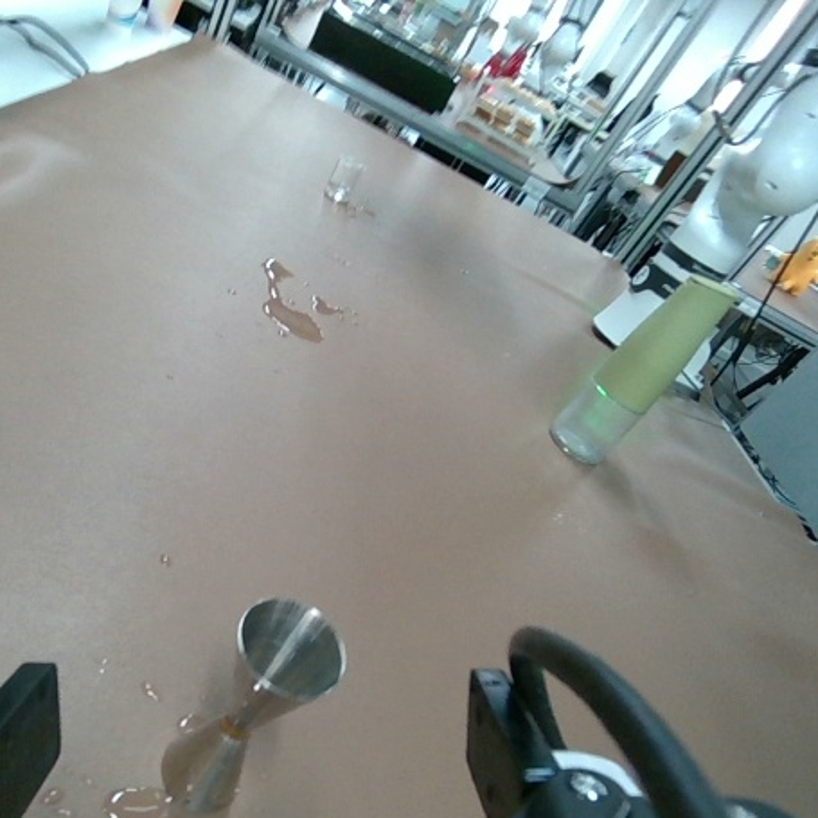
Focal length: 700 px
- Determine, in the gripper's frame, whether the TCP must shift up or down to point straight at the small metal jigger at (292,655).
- Down
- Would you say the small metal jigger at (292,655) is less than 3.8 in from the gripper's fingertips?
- Nope
